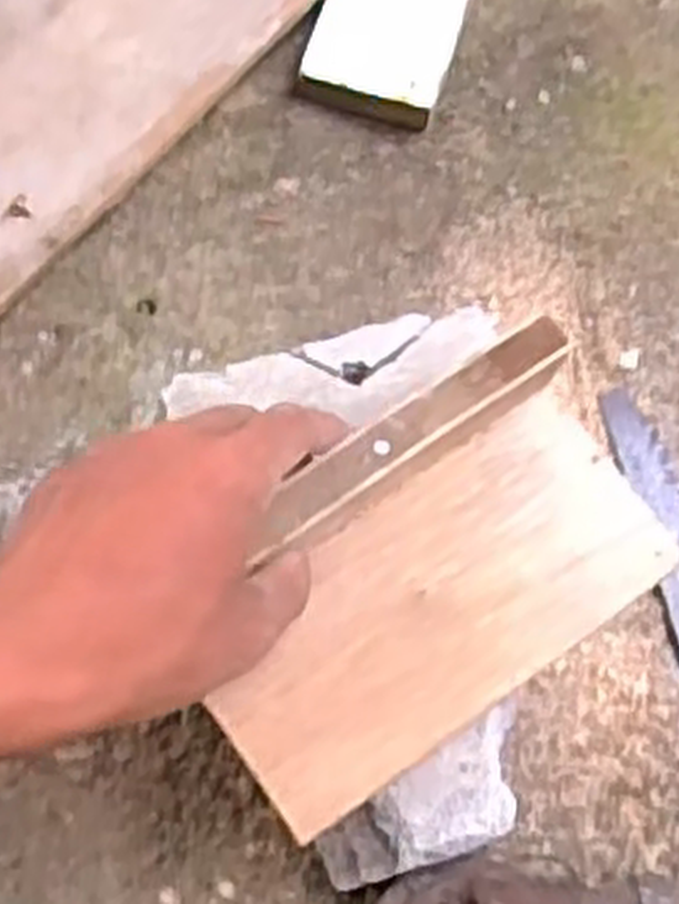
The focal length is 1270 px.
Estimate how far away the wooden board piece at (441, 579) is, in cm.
43.8
